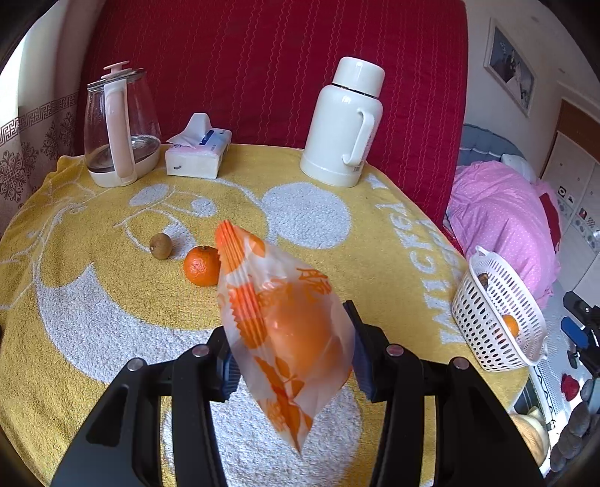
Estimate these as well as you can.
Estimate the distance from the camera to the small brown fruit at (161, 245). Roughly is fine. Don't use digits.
twenty centimetres

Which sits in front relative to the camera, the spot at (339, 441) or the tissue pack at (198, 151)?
the spot at (339, 441)

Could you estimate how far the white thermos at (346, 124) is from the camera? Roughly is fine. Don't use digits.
thirty-four centimetres

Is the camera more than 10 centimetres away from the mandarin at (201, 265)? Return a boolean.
true

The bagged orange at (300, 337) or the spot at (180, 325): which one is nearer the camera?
the bagged orange at (300, 337)

